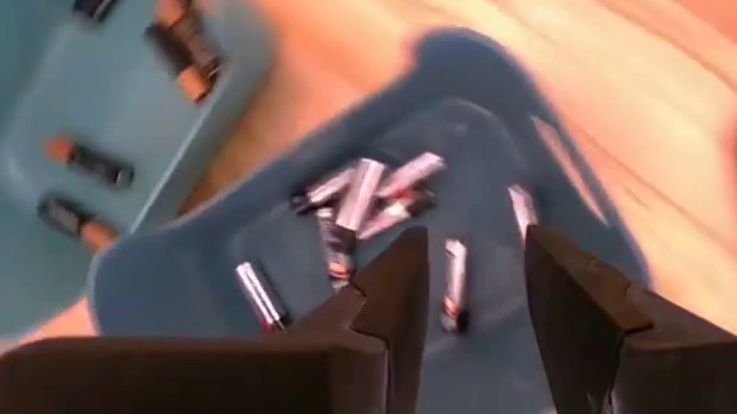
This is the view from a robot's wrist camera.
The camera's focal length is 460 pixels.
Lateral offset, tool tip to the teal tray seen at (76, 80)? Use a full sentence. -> The TCP must translate sideways to align with the teal tray seen at (76, 80), by 8.7 inches to the left.
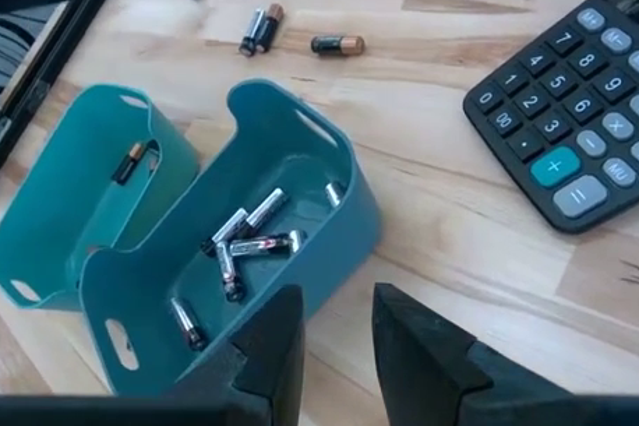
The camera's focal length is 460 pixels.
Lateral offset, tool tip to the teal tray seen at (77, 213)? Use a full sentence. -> The TCP must translate sideways to align with the teal tray seen at (77, 213), by 9.2 inches to the left.
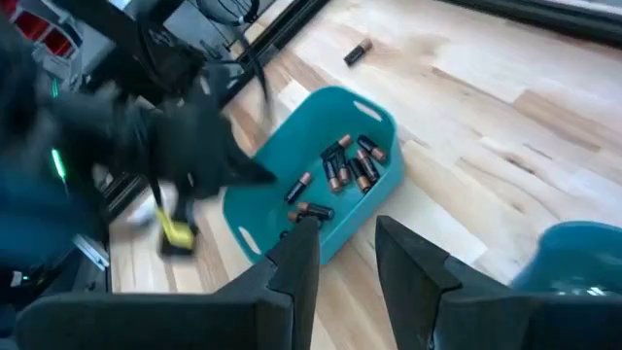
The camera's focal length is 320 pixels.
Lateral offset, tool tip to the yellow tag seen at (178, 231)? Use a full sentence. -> The TCP must translate sideways to align with the yellow tag seen at (178, 231), by 4.7 inches to the left.
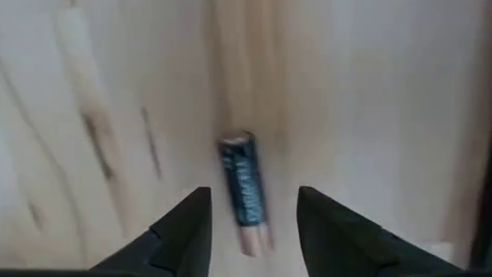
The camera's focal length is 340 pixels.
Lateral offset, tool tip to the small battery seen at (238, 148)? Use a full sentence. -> The TCP must translate sideways to align with the small battery seen at (238, 148), by 0.2 inches to the left.
